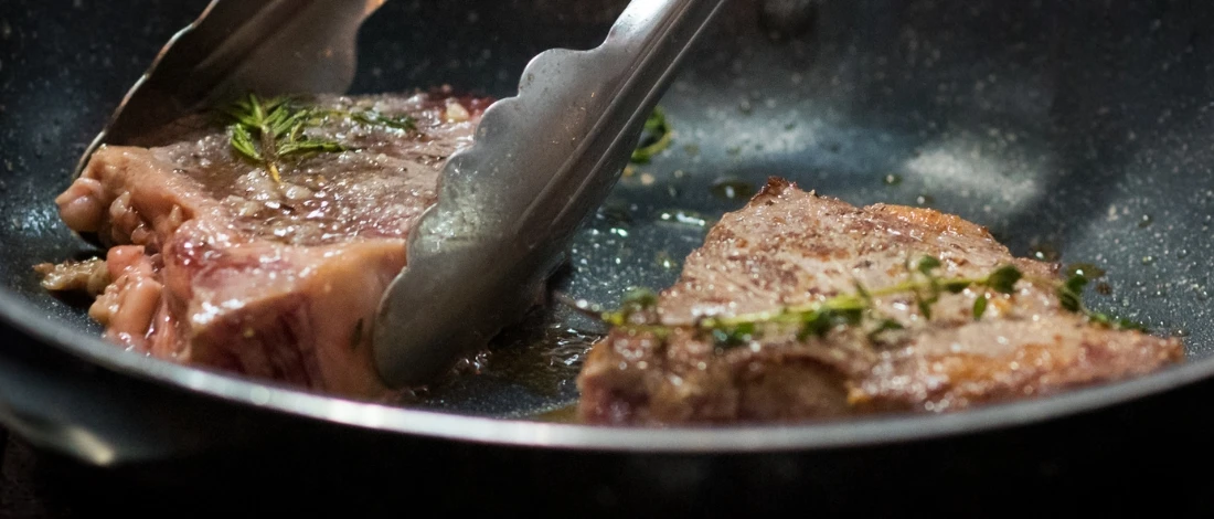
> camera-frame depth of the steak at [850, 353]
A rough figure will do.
38cm
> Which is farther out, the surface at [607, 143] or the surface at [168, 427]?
The surface at [607, 143]
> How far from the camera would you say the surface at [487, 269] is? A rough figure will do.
45cm
